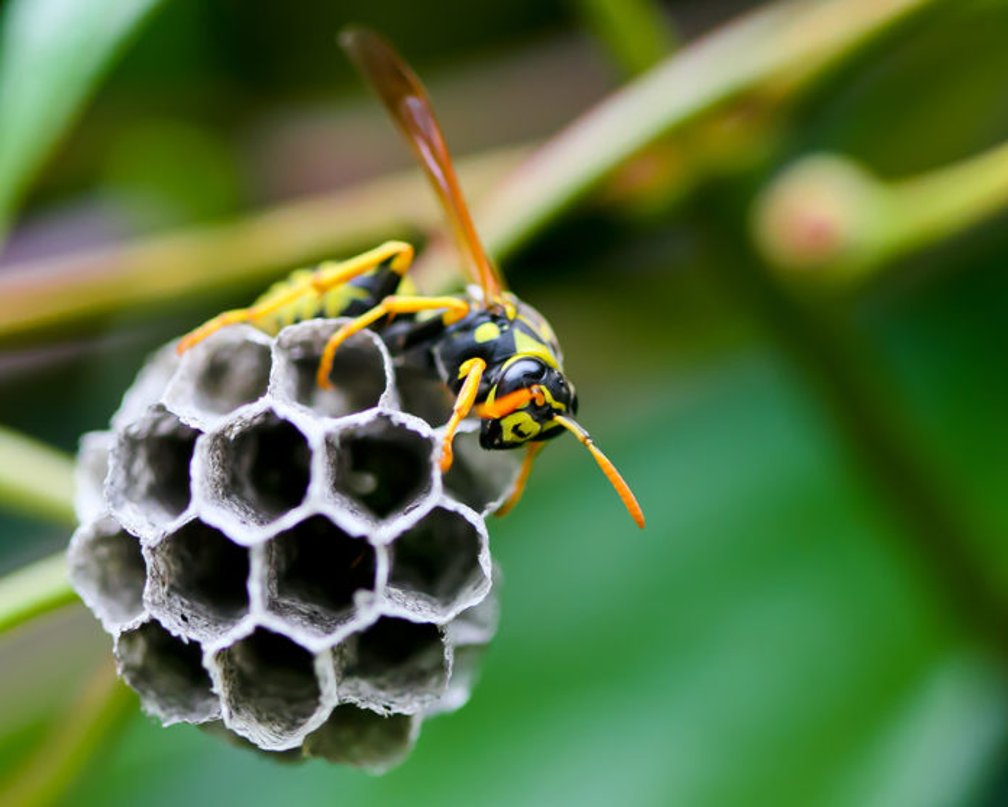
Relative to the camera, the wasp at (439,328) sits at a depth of 7.3cm.
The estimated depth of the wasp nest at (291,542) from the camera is 6.7cm.
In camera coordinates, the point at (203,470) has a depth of 6.3cm.
